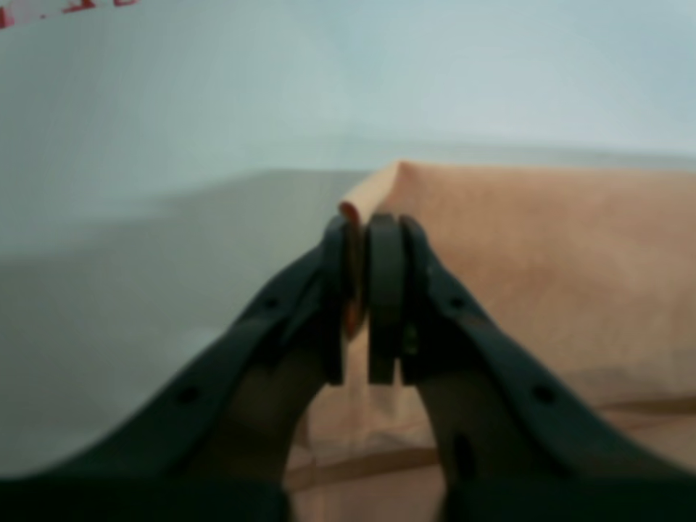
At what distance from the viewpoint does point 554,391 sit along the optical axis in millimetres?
61

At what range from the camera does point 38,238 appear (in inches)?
6.55

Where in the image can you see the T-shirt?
(586, 275)

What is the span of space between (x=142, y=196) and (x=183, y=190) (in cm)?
1.7

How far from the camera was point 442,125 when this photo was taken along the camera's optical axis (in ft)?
0.457

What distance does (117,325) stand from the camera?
166mm

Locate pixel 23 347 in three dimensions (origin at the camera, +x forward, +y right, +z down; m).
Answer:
(0.174, -0.138, 0.037)

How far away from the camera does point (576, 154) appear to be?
134 millimetres

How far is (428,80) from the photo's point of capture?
0.138 m

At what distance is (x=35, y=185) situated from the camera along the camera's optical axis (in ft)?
0.536

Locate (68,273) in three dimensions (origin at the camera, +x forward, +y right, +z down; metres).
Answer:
(0.167, -0.114, 0.005)

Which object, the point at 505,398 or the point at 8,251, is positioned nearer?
the point at 505,398

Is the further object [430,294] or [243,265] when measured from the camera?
[243,265]

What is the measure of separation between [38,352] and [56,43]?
0.124 meters

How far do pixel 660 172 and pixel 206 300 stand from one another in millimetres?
174

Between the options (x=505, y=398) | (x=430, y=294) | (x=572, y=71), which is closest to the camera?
(x=505, y=398)

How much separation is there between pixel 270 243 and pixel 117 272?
0.065 m

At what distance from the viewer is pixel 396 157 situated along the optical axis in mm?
143
